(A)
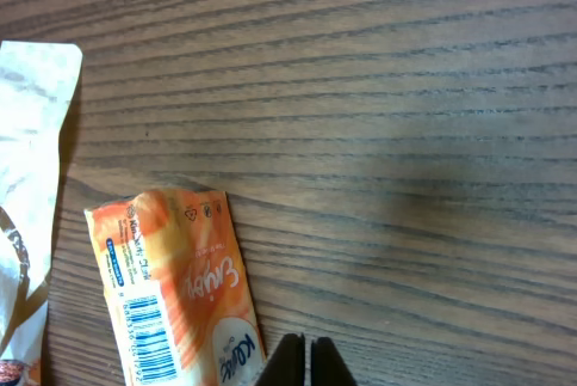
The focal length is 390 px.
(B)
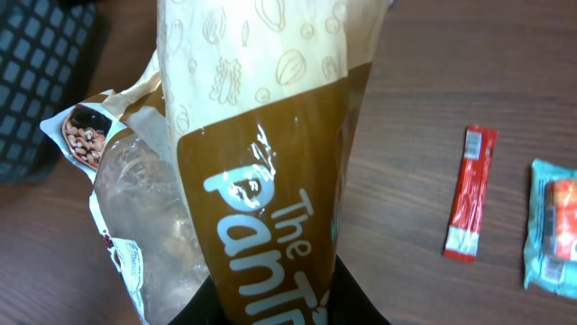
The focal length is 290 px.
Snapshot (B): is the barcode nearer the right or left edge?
right
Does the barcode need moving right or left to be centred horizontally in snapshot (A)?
right
